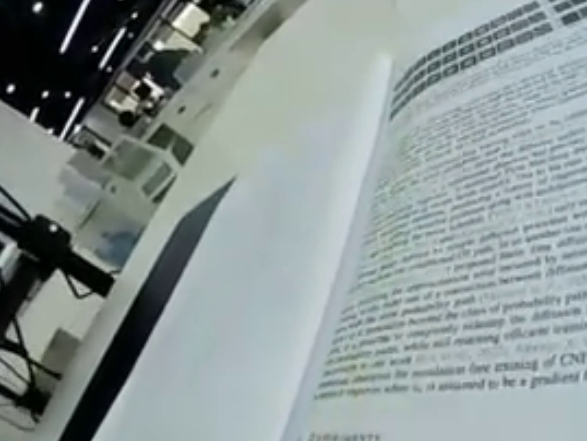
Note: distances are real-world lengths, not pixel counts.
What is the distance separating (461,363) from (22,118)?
5185 millimetres

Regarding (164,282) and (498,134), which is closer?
(498,134)

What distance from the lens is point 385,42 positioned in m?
0.333

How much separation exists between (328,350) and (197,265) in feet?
0.629

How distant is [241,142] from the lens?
49.2 cm

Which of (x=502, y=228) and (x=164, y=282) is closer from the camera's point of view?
(x=502, y=228)

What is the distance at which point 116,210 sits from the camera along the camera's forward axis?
3654 mm

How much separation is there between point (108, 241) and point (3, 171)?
1309 millimetres

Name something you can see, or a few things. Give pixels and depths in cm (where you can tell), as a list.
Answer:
- blank page (214, 363): 19.3 cm
- printed page (564, 295)

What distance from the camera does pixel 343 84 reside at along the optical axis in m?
0.342

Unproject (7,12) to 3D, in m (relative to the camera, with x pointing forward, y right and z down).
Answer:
(3.739, -2.632, -2.326)

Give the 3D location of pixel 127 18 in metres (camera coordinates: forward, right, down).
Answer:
(5.239, -1.872, -2.662)

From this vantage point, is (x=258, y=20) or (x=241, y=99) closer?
(x=241, y=99)

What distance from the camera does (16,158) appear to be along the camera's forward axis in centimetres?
397.0

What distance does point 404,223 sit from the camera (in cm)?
15.3

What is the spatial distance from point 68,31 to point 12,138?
167.3 cm

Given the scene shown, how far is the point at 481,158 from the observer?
0.468ft

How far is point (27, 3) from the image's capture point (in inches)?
154.33
